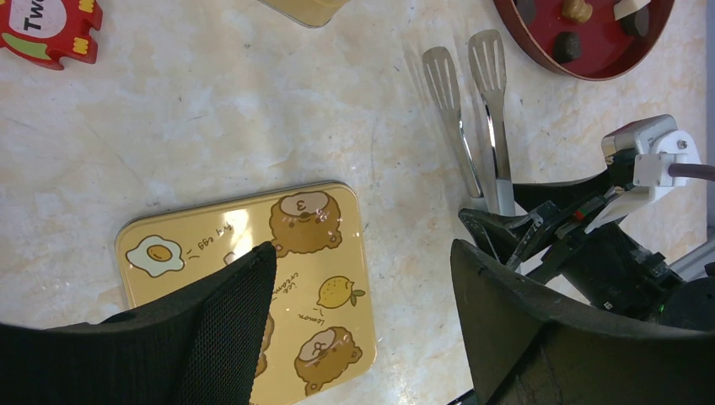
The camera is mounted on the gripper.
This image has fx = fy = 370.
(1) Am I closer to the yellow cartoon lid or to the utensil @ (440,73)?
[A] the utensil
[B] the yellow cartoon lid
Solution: B
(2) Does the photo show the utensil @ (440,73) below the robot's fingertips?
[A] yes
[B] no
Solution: B
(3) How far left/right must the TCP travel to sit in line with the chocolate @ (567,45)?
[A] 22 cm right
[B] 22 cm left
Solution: A
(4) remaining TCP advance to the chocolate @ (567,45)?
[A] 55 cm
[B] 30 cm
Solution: B
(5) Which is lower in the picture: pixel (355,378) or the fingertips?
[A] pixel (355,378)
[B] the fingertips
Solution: A
